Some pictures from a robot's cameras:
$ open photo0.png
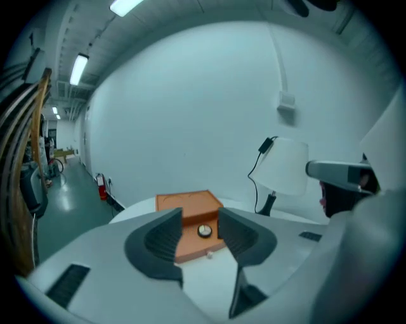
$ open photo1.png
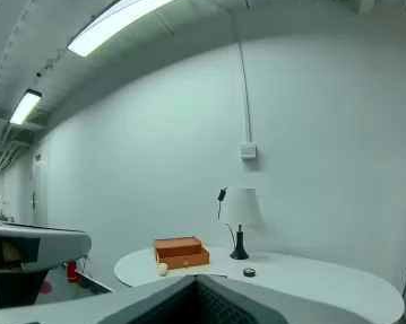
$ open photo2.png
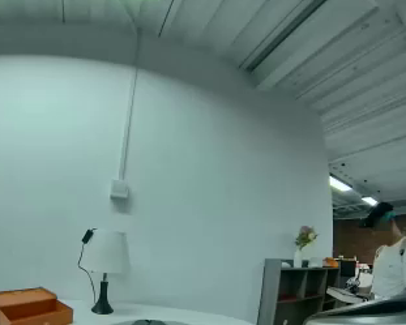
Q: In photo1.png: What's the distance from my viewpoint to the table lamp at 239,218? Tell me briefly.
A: Approximately 76.4 cm.
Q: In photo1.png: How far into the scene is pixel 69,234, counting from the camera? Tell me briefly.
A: Looks like 12.4 cm.
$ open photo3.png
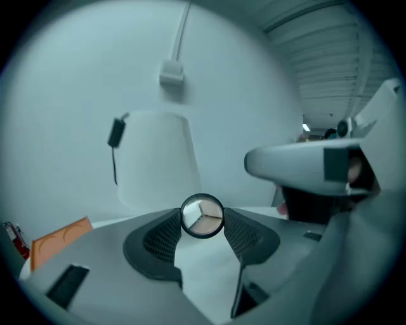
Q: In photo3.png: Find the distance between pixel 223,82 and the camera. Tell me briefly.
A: Roughly 39.4 cm.
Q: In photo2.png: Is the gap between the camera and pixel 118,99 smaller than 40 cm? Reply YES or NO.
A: NO
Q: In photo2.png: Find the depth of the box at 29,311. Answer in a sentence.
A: The camera is 37.8 cm from the box at 29,311.
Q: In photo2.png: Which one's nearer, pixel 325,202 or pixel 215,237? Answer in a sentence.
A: It's pixel 215,237.
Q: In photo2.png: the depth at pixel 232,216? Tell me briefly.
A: Looks like 116.4 cm.
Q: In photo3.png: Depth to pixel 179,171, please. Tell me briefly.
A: Roughly 17.0 cm.
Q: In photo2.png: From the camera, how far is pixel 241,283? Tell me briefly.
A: Approximately 107.1 cm.
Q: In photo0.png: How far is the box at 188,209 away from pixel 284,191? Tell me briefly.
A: Around 32.1 cm, point to point.
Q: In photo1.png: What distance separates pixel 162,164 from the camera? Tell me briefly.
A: Close to 122.5 cm.
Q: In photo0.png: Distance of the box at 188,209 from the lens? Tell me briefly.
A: Looks like 32.7 cm.
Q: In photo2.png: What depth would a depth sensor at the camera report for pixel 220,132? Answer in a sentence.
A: It's 130.1 cm away.
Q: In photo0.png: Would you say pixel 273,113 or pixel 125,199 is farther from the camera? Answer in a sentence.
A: Pixel 125,199 lies farther out.
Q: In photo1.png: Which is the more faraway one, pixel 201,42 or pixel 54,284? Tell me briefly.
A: pixel 54,284
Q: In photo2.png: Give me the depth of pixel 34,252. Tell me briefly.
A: Somewhere near 62.4 cm.
